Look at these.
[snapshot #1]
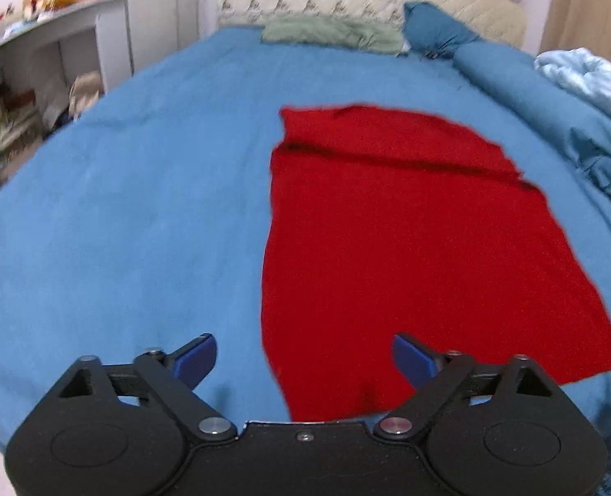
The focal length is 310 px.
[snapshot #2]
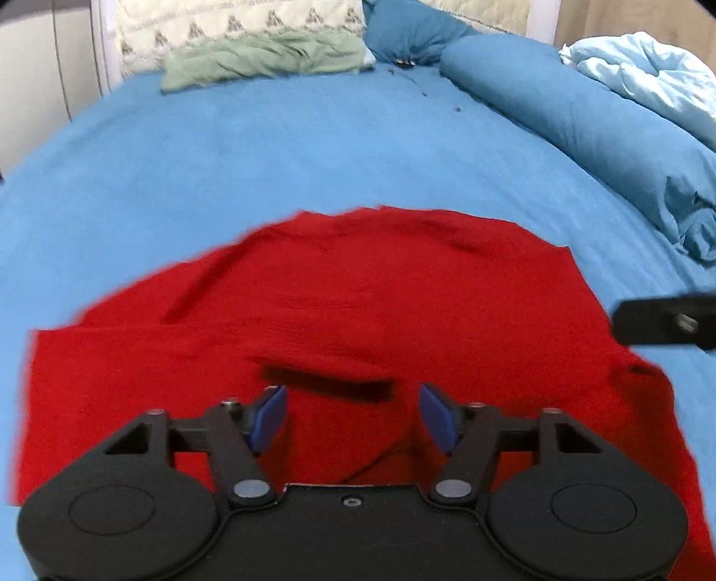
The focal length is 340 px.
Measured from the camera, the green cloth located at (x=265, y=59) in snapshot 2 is 79.0 centimeters away.
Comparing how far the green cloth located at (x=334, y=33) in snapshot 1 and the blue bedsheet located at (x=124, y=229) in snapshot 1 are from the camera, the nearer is the blue bedsheet.
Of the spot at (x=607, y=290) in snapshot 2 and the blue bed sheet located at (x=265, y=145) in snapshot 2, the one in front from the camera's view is the spot at (x=607, y=290) in snapshot 2.
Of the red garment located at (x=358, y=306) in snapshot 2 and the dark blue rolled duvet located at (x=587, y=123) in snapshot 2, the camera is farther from the dark blue rolled duvet.
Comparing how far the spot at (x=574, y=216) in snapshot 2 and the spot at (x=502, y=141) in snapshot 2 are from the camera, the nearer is the spot at (x=574, y=216) in snapshot 2.
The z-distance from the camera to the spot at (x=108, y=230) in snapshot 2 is 29.3 centimeters.
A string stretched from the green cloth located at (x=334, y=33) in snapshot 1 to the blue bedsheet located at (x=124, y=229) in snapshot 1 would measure 124.6 centimeters.
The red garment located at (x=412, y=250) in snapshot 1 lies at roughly 27.9 centimeters from the camera.
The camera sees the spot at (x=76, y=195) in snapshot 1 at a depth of 31.7 centimeters.
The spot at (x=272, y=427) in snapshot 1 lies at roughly 6.0 centimeters from the camera.
